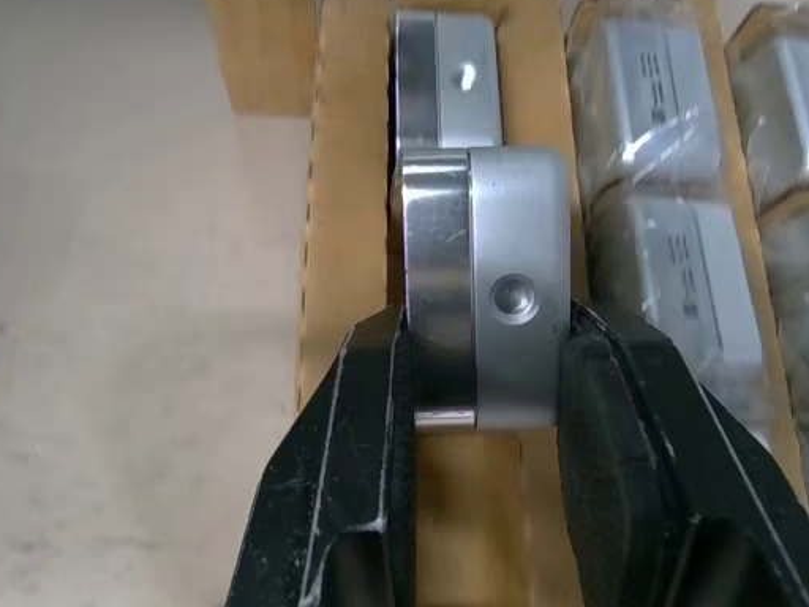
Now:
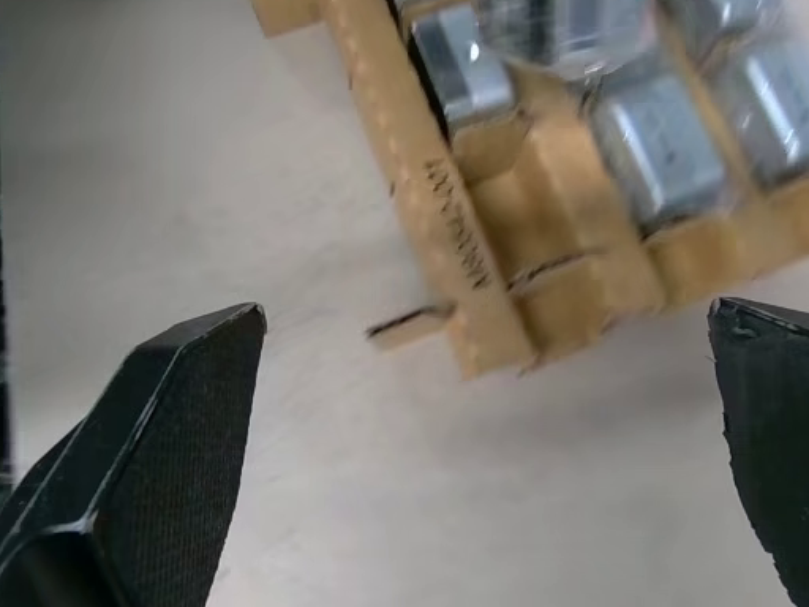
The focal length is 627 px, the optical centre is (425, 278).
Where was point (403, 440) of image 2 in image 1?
out of view
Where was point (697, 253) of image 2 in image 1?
out of view
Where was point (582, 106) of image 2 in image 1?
hidden
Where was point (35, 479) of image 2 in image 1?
on the gripper
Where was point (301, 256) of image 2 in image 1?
[127, 448]
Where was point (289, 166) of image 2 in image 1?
[177, 306]
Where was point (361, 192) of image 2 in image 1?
[257, 381]
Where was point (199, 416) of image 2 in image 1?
on the gripper
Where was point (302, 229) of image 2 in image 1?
[149, 407]
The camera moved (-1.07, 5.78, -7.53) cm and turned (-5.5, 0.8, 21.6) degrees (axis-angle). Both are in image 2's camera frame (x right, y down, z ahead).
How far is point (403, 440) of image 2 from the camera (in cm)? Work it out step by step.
Same point in image 1: out of view, so can't triangulate
Depth by eye ≈ 20.3 cm
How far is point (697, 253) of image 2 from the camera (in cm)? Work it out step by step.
Same point in image 1: out of view, so can't triangulate
Depth by eye ≈ 19.2 cm
